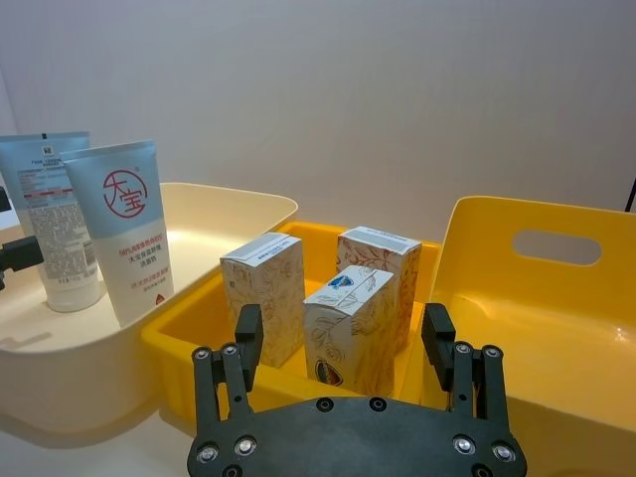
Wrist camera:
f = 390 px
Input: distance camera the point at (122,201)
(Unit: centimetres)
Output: 30.4 cm
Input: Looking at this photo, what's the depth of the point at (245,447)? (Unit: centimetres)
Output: 10.6 cm
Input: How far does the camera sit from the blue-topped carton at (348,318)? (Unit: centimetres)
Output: 22.0 cm
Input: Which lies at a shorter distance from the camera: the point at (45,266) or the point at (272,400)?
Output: the point at (272,400)
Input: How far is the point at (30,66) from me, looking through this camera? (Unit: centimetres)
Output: 65.9 cm
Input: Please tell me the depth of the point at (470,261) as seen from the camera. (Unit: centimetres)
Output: 41.7 cm
